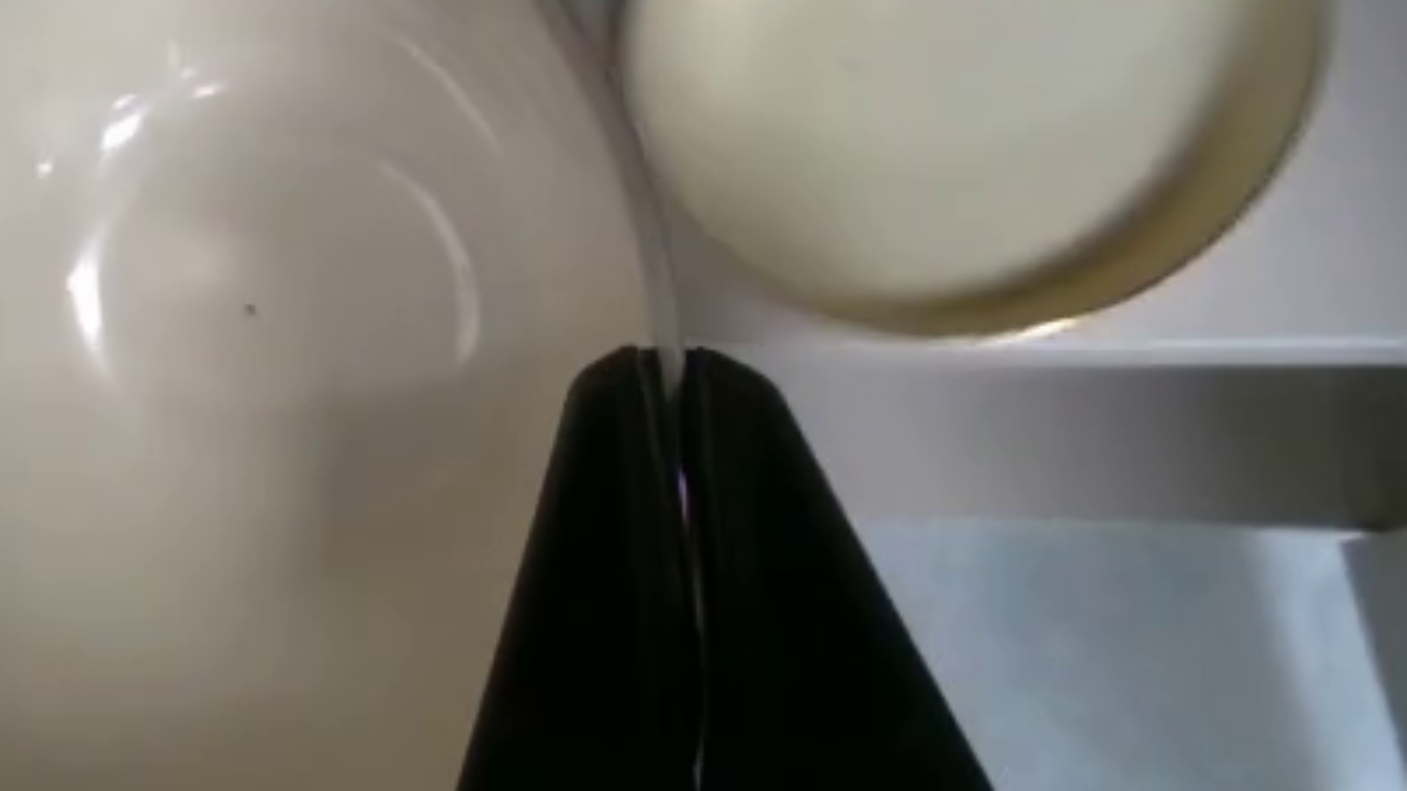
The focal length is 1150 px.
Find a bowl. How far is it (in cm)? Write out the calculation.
Location: (978, 12)
Endpoints: (624, 61), (1321, 61)
Size in the image = 1321 − 624 = 697 px
True size ≈ 15.6 cm
Distance from the camera = focal length × true size / size in the image = 1150 × 15.6 / 697 = 25.7 cm
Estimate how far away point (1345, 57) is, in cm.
24.9
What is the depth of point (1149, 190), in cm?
25.8
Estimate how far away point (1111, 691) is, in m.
0.609
